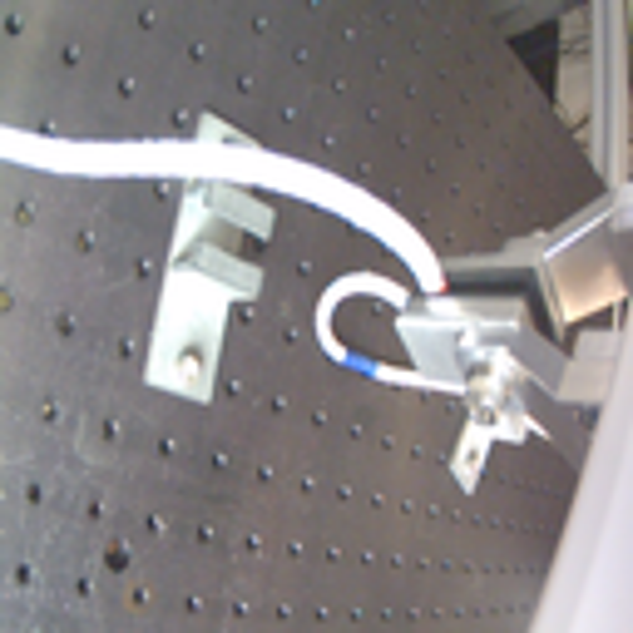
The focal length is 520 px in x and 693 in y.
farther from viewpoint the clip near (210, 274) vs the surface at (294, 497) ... The surface at (294, 497)
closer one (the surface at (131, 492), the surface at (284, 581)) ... The surface at (131, 492)
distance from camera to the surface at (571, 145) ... 42.4 centimetres
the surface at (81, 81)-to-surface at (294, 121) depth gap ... 6.0 centimetres
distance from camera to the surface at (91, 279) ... 18.6 centimetres
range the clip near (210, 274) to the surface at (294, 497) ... 9.9 centimetres
